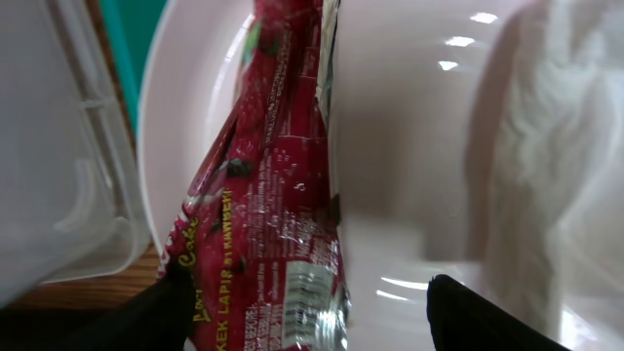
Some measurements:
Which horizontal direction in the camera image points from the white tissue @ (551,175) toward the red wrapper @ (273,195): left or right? left
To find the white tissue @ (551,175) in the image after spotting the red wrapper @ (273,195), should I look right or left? right
